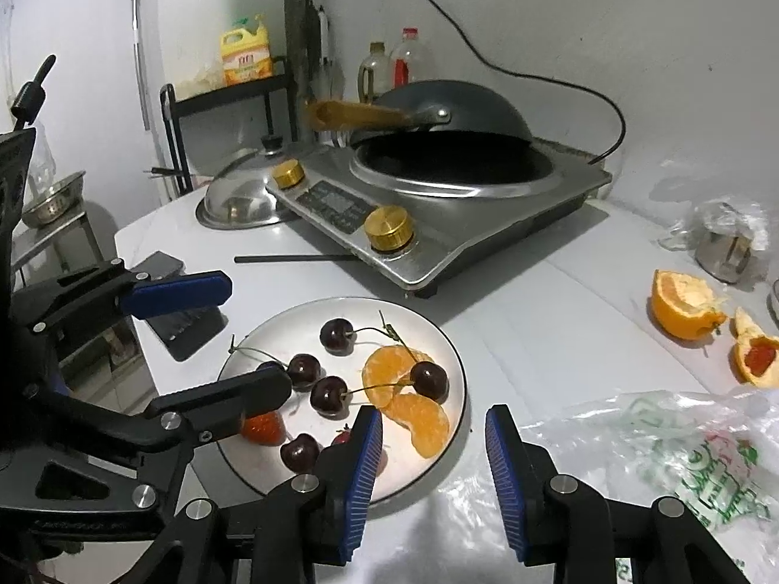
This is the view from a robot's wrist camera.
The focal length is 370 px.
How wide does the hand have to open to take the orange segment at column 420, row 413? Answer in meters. ~0.025 meters.
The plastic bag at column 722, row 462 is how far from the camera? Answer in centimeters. ~20.6 centimeters.
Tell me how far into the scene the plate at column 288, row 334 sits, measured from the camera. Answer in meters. ~0.293 meters.
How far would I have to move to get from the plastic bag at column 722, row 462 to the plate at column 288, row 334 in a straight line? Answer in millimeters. ~378 millimeters.
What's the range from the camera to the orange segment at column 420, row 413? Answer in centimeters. ~23.2 centimeters.
